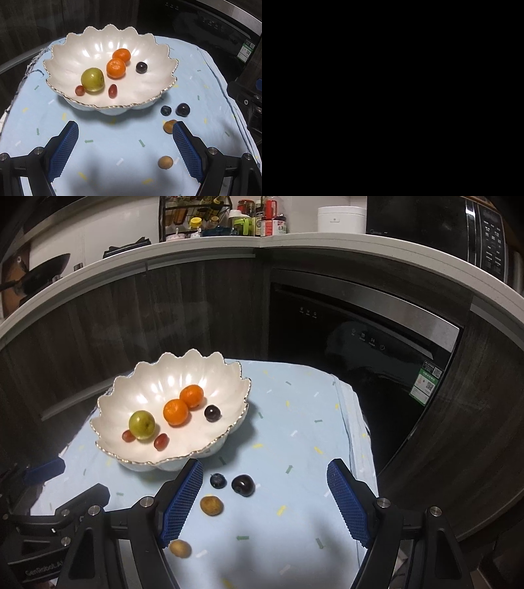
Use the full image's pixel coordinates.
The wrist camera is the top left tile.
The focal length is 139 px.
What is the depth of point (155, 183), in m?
0.173
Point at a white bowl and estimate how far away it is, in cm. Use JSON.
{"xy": [73, 58], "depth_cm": 33.0}
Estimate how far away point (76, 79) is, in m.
0.301
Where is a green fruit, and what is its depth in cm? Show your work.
Location: (92, 79)
Edges: (90, 68), (94, 92)
Size in pixels = sqrt((94 - 90)^2 + (92 - 68)^2) = 24 px
Physical size: about 4.7 cm
Distance = focal length * physical size / size in pixels = 139 * 4.7 / 24 = 27.2 cm
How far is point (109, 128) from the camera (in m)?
0.239
